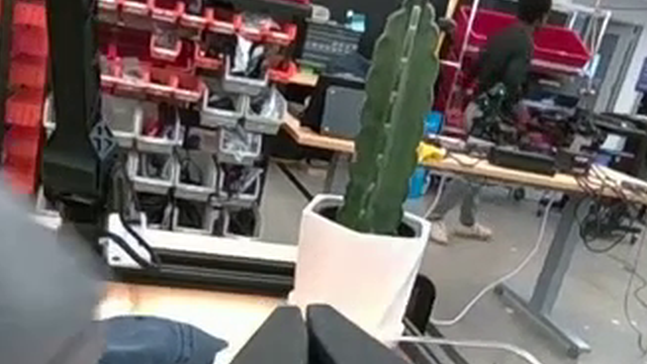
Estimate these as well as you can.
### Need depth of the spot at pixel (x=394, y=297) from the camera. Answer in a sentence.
In this image, the depth of the spot at pixel (x=394, y=297) is roughly 67.3cm.

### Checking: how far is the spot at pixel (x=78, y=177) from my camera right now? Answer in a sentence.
The camera sees the spot at pixel (x=78, y=177) at a depth of 66.0cm.

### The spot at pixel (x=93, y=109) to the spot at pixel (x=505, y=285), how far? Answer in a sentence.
The 3D distance between the spot at pixel (x=93, y=109) and the spot at pixel (x=505, y=285) comes to 331.8cm.

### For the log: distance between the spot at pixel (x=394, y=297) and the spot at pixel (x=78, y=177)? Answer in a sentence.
The segment joining the spot at pixel (x=394, y=297) and the spot at pixel (x=78, y=177) has a length of 35.8cm.

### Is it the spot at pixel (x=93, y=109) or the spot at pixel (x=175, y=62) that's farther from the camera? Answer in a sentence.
Comparing the spot at pixel (x=93, y=109) with the spot at pixel (x=175, y=62), the object at greater depth is the spot at pixel (x=175, y=62).

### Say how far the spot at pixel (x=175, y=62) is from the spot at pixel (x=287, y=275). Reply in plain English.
Straight-line distance, the spot at pixel (x=175, y=62) to the spot at pixel (x=287, y=275): 165.1cm.

